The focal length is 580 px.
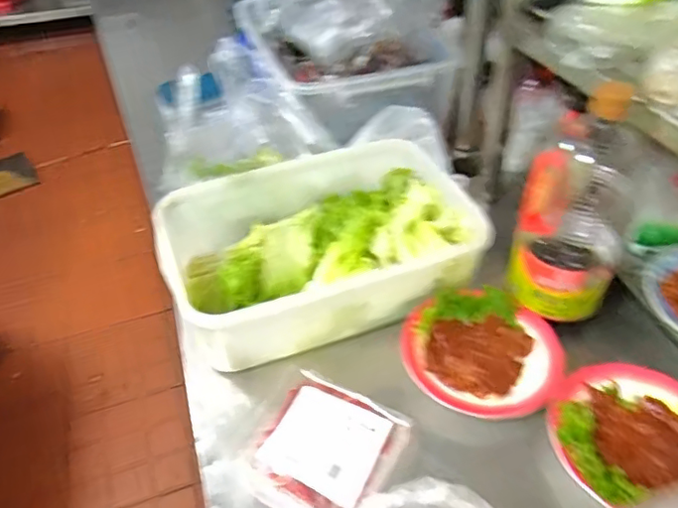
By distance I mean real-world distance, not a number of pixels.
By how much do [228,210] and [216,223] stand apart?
0.02m

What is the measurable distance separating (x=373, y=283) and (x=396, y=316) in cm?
7.9

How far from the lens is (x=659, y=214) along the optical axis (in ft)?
2.49

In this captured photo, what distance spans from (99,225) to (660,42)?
1790 mm

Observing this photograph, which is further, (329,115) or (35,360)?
(35,360)

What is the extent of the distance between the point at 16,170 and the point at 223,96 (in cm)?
155.4

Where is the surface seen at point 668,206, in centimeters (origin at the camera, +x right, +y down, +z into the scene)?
(43.0, -6.1, 75.0)

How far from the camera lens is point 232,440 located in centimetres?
57.4

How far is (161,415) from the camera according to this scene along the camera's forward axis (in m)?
1.40

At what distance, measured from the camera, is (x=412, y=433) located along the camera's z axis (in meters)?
0.58

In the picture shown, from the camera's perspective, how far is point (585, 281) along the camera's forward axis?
0.62 meters

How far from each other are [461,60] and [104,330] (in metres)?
1.23

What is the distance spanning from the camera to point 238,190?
2.452 feet

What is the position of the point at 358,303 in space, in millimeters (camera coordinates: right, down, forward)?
(22, 53, 627)

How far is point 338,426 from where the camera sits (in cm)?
58.0

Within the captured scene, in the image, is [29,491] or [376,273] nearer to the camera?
[376,273]

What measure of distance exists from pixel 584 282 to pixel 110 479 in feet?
3.74

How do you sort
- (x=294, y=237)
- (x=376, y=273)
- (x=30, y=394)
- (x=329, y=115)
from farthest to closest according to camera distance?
(x=30, y=394) → (x=329, y=115) → (x=294, y=237) → (x=376, y=273)

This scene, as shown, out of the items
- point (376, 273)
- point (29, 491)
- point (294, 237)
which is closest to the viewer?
point (376, 273)

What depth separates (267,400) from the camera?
23.64 inches

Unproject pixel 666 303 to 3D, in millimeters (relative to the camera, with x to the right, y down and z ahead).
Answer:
(360, 54, 632)

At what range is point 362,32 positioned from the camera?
2.635 feet

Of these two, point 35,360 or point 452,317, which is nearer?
point 452,317
